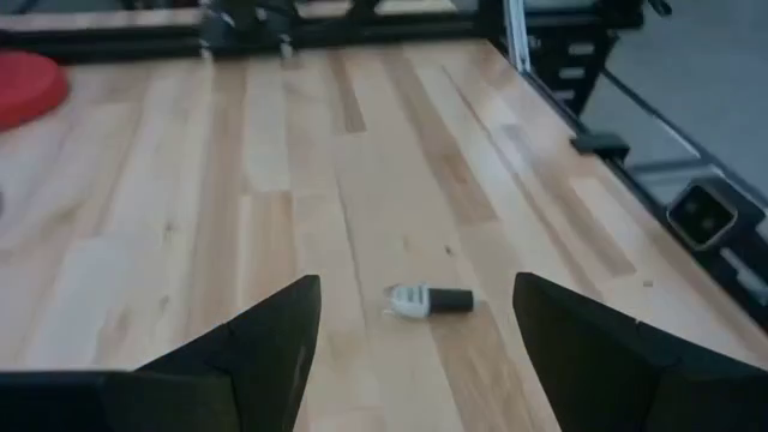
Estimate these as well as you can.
> How far must the fingertips go to be at the bottle at pixel (418, 300)?
1) 16 centimetres
2) 31 centimetres
3) 5 centimetres
4) 9 centimetres
1) 16 centimetres
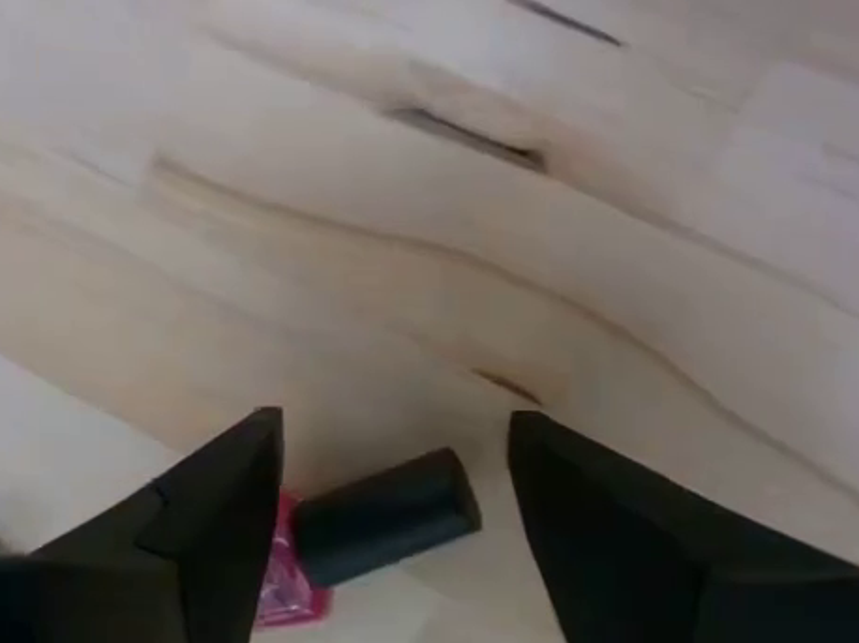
> How far must the fingertips go to be at the pink nail polish bottle at pixel (286, 576)?
1) 1 centimetre
2) 3 centimetres
3) 2 centimetres
4) 7 centimetres
2) 3 centimetres
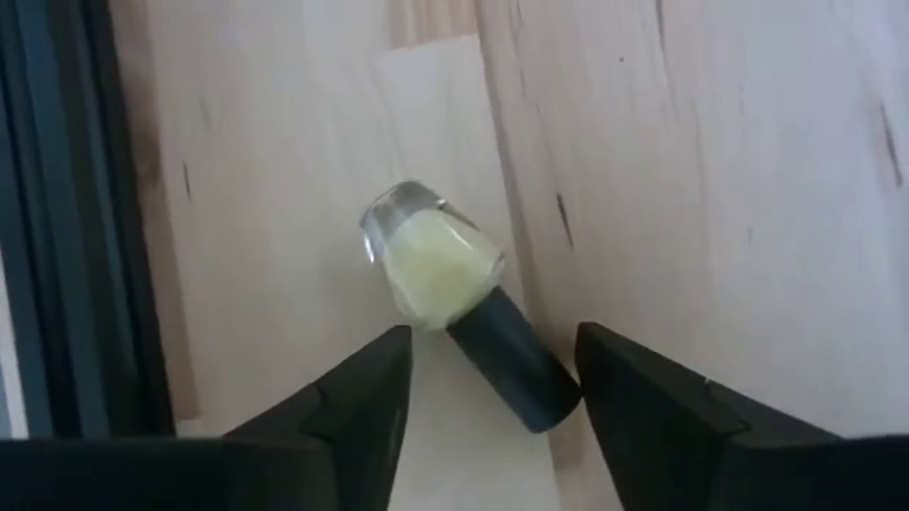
> How far must the fingertips go to be at the pale yellow nail polish bottle at pixel (432, 263)?
1) 5 centimetres
2) 18 centimetres
3) 10 centimetres
4) 3 centimetres
4) 3 centimetres
